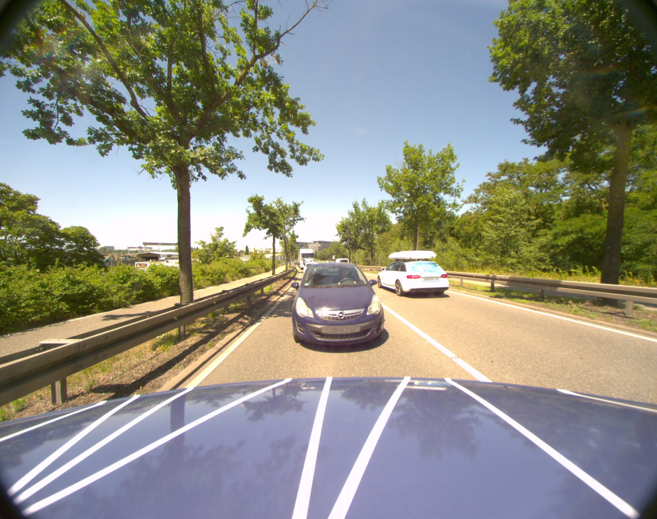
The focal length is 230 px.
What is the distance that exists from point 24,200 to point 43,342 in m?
10.1

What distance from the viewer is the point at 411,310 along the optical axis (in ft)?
23.5

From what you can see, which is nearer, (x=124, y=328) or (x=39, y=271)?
(x=124, y=328)

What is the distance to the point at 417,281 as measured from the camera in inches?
298

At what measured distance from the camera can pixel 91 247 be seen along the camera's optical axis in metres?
11.5

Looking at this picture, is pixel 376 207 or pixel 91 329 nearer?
pixel 91 329

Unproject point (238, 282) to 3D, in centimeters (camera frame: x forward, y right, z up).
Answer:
(1690, -666, -148)

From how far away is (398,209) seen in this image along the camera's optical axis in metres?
17.0

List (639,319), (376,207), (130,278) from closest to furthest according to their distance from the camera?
(639,319) → (130,278) → (376,207)

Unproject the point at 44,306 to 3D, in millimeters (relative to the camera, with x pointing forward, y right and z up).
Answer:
(5254, -6493, -998)

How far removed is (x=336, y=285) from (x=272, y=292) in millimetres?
6519

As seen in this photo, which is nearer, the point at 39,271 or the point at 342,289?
the point at 342,289

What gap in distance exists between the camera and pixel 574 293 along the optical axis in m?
5.81

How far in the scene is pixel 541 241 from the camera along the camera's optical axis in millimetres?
17161

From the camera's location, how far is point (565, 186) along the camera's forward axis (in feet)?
66.5

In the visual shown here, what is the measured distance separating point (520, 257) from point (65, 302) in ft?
81.7

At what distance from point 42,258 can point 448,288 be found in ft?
55.0

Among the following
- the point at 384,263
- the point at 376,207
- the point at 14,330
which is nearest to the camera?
the point at 14,330

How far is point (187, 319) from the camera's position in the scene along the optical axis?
393 cm

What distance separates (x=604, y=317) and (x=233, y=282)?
1733 cm

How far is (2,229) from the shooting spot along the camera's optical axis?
860 centimetres

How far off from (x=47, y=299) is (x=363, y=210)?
28.2 meters

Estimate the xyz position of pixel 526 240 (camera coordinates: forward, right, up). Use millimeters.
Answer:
(21408, 18215, 1981)
